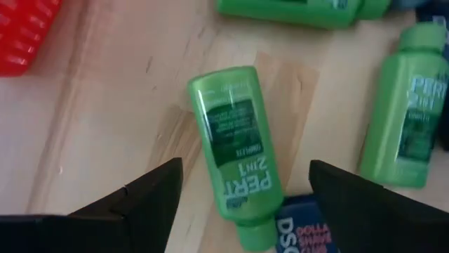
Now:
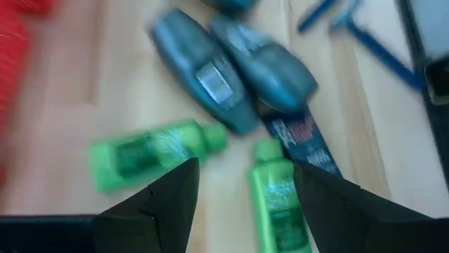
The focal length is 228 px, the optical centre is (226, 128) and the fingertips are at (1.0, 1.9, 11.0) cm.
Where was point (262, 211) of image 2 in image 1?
[391, 105]
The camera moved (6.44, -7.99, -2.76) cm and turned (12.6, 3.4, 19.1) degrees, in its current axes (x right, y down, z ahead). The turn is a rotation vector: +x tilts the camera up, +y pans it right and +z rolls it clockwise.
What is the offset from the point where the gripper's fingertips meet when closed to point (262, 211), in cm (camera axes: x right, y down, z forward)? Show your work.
Same point in image 1: (391, 105)
Lens distortion: small
Corrected for the turn = (391, 105) rotated by (-12.6, -3.4, -19.1) degrees = (361, 107)
Shift in y = 107 - 211 = -104 px
Pixels from centre = 107 - 128 = -21 px
Depth = (focal length * move down - pixels from centre * move ahead) / shift = (228 * (-7.99) - (-21) * (-2.76)) / (-104) = (-1821.72 - 57.96) / (-104) = -1879.68 / (-104) = 18.1 cm
Right of the camera = (x - centre x) * depth / focal length = (262 - 226) * 18.1 / 228 = 2.9 cm
Down from the camera = (y - centre y) * depth / focal length = (211 - 128) * 18.1 / 228 = 6.6 cm
Offset = (right, down, depth) - fingertips = (2.9, 6.6, 18.1) - (1.0, 1.9, 11.0) = (1.9, 4.7, 7.1) cm
Between the fingers? no
